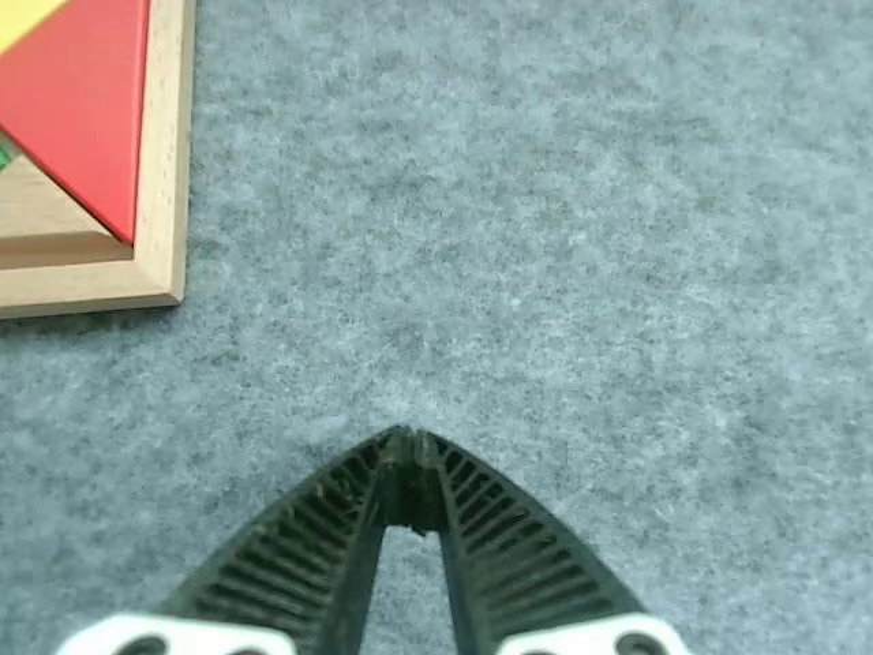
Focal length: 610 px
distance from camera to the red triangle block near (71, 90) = 164 mm
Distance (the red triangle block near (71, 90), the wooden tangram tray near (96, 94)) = 7 mm
